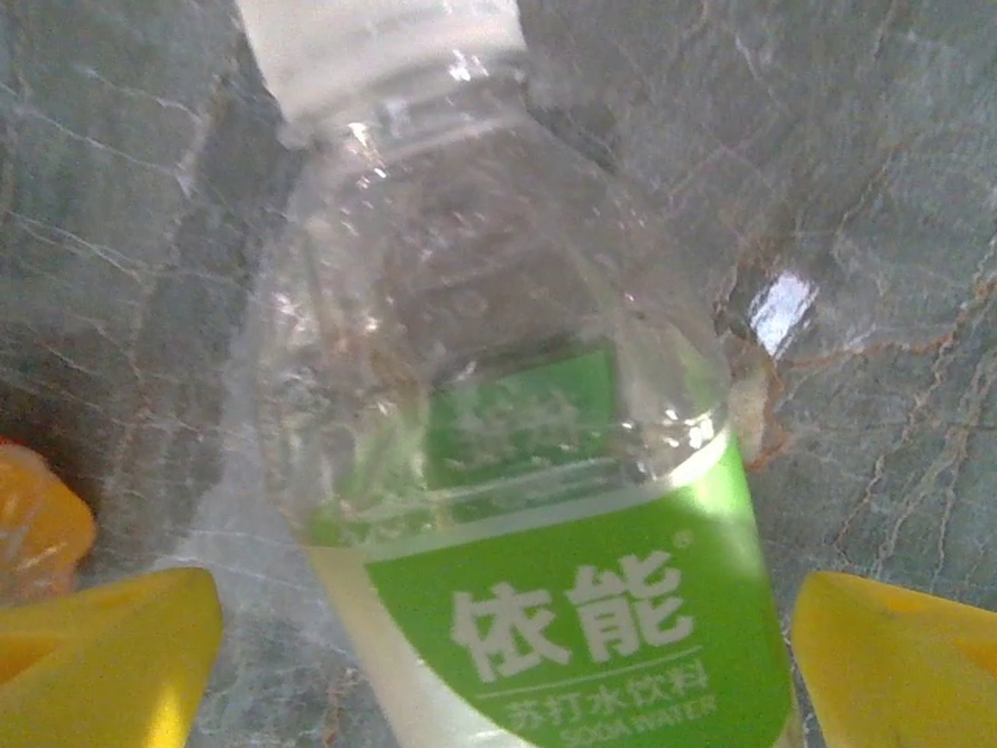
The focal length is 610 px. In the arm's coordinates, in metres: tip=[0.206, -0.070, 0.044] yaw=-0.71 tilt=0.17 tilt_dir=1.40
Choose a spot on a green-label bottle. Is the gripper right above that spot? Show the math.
Green-label bottle: pixel (514, 468)
Where the gripper would land: (507, 598)
Error right in the image ≈ 0.003 m
Error up in the image ≈ 0.033 m
Image right, in the arm's axes = (cos(yaw), sin(yaw)) = (cos(-0.71), sin(-0.71)) = (0.758, -0.652)
Image up, in the arm's axes = (-sin(yaw), cos(yaw)) = (0.652, 0.758)
Move = error right × image right + error up × image up = 0.003 × (0.758, -0.652) + 0.033 × (0.652, 0.758) = (0.024, 0.023) m
New position = tip + move = (0.206, -0.070) + (0.024, 0.023) = (0.230, -0.047) m
Length of the move = √(0.024² + 0.023²) = 0.033 m
Lined up (within 0.02 m)? 0.033 ≥ 0.02, so no
